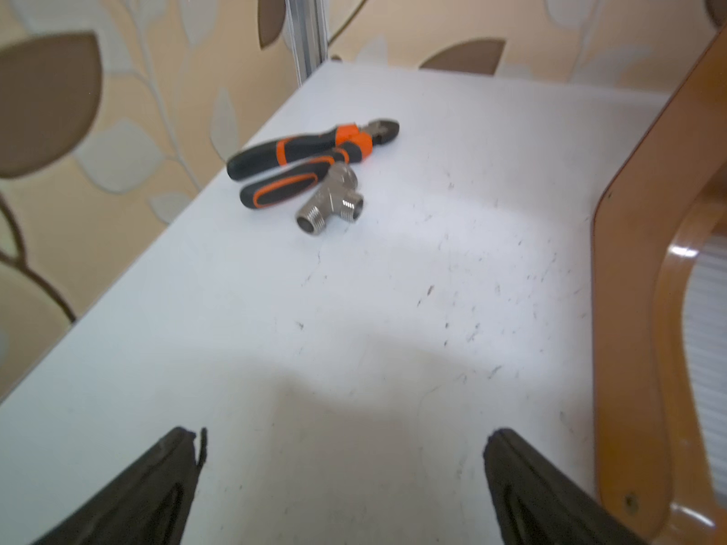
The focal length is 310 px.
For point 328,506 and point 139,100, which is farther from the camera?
point 139,100

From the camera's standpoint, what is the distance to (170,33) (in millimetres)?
243

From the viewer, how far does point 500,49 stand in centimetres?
36.6

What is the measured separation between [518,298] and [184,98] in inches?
12.43

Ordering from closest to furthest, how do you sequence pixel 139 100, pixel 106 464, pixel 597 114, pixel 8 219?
pixel 106 464 < pixel 8 219 < pixel 139 100 < pixel 597 114

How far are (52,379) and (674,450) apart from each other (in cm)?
28.5

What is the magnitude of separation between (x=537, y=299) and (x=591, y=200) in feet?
0.348

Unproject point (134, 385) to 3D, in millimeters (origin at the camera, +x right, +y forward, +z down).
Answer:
(-126, 158, 58)

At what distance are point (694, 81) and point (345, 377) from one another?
0.717 ft

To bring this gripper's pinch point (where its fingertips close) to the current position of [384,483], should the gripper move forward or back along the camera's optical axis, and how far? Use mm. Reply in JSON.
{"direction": "forward", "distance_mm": 40}

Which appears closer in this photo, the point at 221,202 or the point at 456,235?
the point at 456,235

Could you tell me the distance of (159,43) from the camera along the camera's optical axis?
0.237 m

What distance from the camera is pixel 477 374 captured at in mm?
163

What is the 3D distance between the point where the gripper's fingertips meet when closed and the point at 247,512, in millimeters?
72

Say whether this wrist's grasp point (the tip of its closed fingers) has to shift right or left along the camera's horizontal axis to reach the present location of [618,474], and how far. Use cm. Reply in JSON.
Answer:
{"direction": "right", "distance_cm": 10.8}

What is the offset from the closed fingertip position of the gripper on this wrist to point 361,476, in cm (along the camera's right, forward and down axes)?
(0.5, 4.1, 3.5)

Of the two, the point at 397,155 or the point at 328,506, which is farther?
the point at 397,155

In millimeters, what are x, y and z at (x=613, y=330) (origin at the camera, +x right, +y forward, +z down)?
(122, 159, 27)

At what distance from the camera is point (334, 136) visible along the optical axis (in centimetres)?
26.9

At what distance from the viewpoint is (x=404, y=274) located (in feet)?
0.657

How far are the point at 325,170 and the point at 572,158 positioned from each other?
210 mm

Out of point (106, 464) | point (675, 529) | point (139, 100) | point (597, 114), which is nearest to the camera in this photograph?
point (675, 529)

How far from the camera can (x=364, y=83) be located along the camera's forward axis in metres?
0.363

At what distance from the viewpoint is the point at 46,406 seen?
5.96 inches

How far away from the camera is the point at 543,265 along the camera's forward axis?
203 mm

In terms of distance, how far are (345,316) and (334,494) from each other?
83 millimetres

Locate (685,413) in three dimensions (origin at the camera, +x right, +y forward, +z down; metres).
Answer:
(0.116, 0.118, 0.048)
